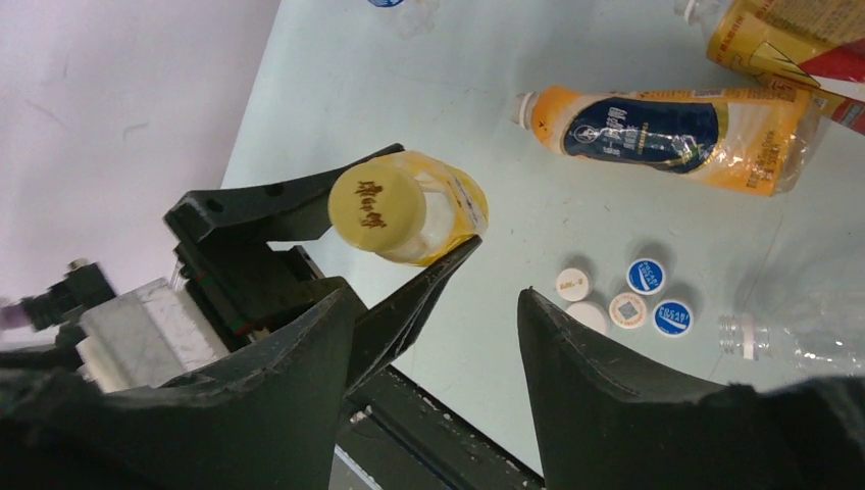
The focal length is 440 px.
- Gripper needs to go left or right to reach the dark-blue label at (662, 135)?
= right
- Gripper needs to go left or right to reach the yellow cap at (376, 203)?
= left
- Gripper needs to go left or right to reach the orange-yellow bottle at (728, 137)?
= right
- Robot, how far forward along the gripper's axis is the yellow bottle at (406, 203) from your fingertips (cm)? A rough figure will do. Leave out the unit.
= 2
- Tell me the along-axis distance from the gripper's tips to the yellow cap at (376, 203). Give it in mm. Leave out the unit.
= 20
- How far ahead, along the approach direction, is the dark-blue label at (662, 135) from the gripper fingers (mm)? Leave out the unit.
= 177
